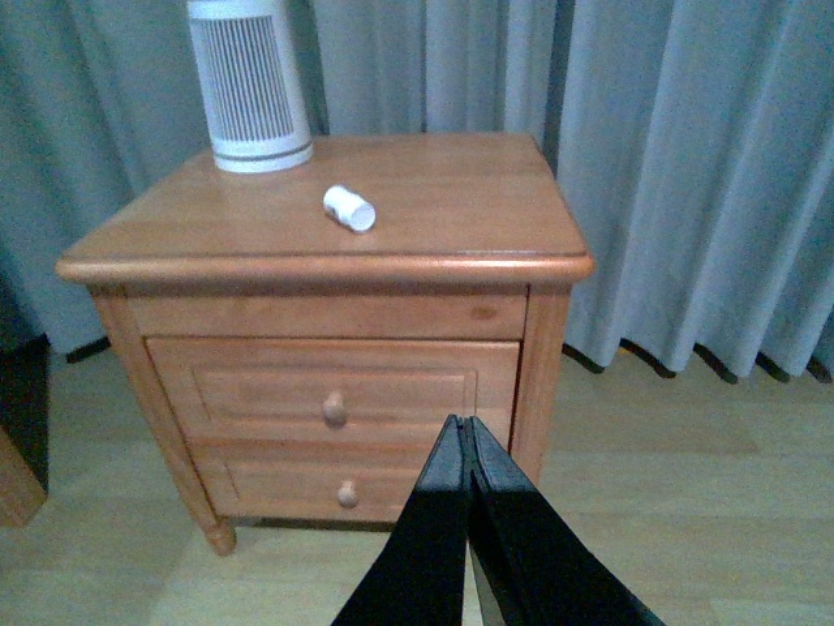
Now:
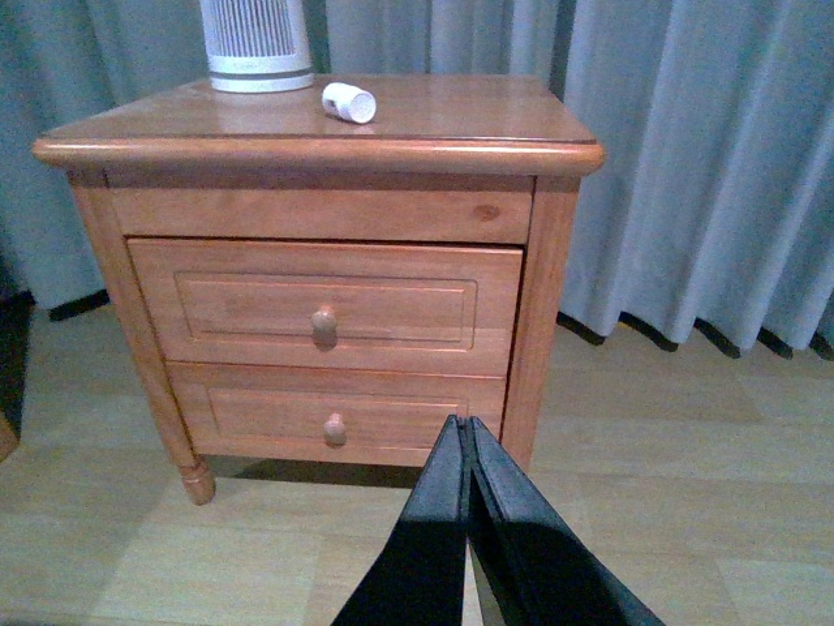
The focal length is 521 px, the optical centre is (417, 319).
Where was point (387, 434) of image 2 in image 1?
[397, 496]
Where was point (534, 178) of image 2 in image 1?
[528, 285]
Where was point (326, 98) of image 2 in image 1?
[328, 203]
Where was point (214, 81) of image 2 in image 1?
[217, 159]
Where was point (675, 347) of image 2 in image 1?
[673, 375]
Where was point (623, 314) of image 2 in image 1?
[623, 341]
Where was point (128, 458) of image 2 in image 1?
[151, 509]
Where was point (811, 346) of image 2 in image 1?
[807, 369]
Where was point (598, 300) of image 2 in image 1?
[598, 331]
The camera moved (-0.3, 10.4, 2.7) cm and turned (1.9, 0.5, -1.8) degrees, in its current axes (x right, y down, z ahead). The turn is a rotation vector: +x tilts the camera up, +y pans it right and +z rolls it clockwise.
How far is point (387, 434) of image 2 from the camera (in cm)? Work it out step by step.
In image 1: (397, 496)
Lens distortion: small
Corrected for the turn = (397, 496) rotated by (-1.9, -0.5, 1.8) degrees = (386, 515)
Parallax in y = 515 - 434 = 81 px
Pixels from centre = 515 - 319 = 196 px
Depth = (focal length * move down - pixels from centre * move ahead) / parallax = (521 * 10.4 - 196 * 2.7) / 81 = (5418.4 - 529.2) / 81 = 4889.2 / 81 = 60.4 cm
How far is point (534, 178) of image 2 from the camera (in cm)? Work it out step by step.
In image 1: (528, 285)
Lens distortion: small
Corrected for the turn = (528, 285) rotated by (-1.9, -0.5, 1.8) degrees = (524, 306)
Parallax in y = 306 - 178 = 128 px
Pixels from centre = 306 - 319 = -13 px
Depth = (focal length * move down - pixels from centre * move ahead) / parallax = (521 * 10.4 - (-13) * 2.7) / 128 = (5418.4 - (-35.1)) / 128 = 5453.5 / 128 = 42.6 cm
